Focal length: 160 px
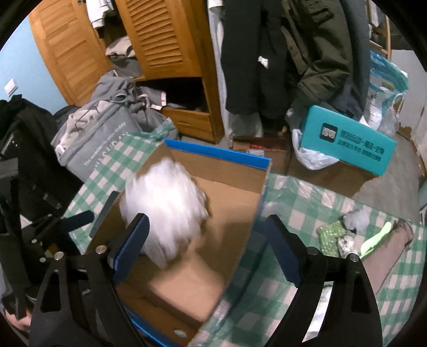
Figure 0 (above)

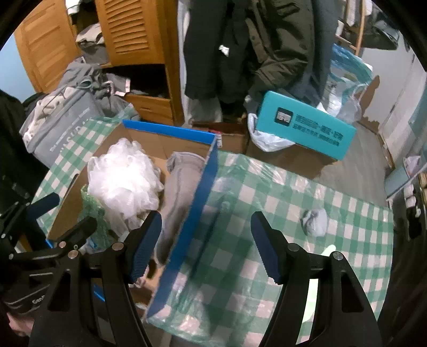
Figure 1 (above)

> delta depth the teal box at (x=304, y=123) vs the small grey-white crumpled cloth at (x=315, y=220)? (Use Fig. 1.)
16.8 centimeters
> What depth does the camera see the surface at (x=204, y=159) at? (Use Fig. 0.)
32.1 centimeters
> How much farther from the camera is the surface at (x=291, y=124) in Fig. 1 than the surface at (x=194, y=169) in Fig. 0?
7.0 centimeters
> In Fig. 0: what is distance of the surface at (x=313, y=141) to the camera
40.7 centimeters
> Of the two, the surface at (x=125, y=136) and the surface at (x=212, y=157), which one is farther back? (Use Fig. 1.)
the surface at (x=125, y=136)
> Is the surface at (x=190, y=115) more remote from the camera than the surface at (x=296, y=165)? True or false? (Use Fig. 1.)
true
